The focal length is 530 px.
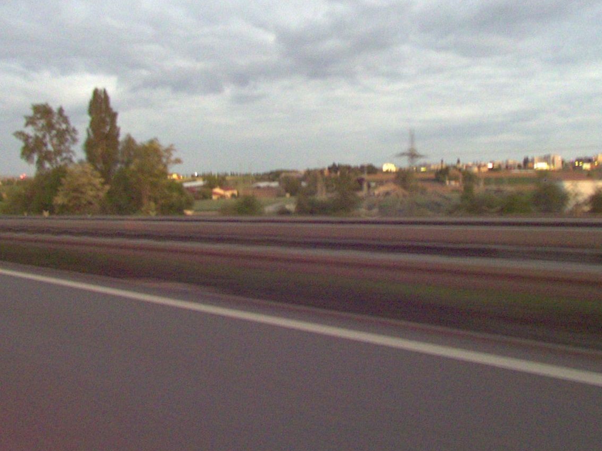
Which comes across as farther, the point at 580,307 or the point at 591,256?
the point at 591,256

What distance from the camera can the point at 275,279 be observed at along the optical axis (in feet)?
34.0

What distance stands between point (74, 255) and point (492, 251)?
10.5 metres

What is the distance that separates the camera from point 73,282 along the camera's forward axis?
37.6ft

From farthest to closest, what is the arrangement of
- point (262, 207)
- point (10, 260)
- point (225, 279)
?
1. point (262, 207)
2. point (10, 260)
3. point (225, 279)

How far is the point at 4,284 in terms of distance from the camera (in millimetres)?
11188

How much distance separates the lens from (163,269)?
12443 millimetres

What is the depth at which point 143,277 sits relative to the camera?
11.3m

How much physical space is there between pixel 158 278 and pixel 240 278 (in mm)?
2089

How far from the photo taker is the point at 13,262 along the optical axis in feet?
49.2

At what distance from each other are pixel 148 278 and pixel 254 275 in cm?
250

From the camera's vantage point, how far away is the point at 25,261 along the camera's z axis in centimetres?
1486

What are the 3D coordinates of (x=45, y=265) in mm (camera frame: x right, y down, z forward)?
(-6698, 1006, 13929)

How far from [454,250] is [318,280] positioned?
8.65 ft

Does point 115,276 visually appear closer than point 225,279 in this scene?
No

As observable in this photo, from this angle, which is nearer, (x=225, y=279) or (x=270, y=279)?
(x=270, y=279)

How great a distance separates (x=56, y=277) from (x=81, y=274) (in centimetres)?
60

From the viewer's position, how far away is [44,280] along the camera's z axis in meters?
11.8

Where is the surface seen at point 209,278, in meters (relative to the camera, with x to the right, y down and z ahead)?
(-1.82, 1.03, 10.69)

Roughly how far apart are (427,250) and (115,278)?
254 inches

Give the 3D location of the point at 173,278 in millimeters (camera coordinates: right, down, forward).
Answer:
(-2645, 1053, 11072)

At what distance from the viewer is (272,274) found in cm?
879

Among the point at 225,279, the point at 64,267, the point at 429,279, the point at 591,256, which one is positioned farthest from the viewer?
the point at 64,267
